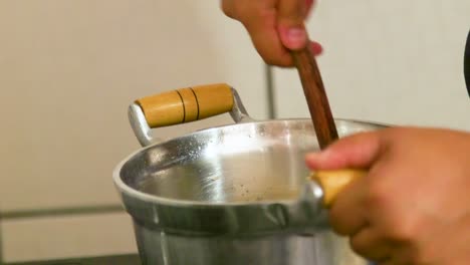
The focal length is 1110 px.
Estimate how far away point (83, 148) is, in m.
1.392
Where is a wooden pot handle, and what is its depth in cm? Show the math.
Pixel: (187, 104)
Endpoints: (143, 111), (232, 96)
Size in pixels = √((232 - 143)² + (111 - 96)²) = 90 px
True size ≈ 9.0 cm
Distance = focal length × true size / size in pixels = 1110 × 9.0 / 90 = 111.0 cm
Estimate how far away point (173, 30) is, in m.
1.359
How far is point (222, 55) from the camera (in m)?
1.370
